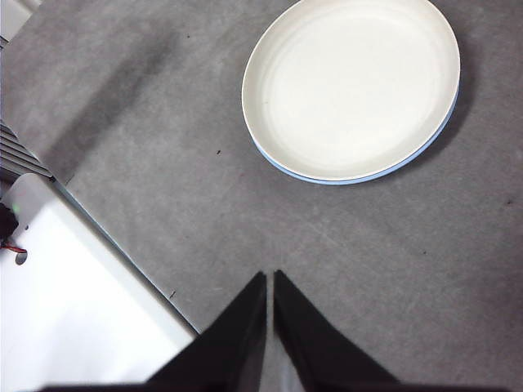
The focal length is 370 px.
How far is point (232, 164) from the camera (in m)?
0.40
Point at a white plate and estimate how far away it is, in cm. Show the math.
Location: (352, 86)
Endpoints: (241, 92), (458, 92)
Size in pixels = 458 - 241 = 217 px
Physical size ≈ 20.3 cm
Distance = focal length × physical size / size in pixels = 370 × 20.3 / 217 = 34.6 cm
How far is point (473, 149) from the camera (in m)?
0.32
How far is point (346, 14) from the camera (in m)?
0.39
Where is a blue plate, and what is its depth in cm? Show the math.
Location: (359, 176)
Endpoints: (241, 92), (458, 92)
Size in pixels = 458 - 241 = 217 px
Physical size ≈ 20.3 cm
Distance = focal length × physical size / size in pixels = 370 × 20.3 / 217 = 34.6 cm
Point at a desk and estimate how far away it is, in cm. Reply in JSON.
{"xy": [163, 148], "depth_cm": 43.8}
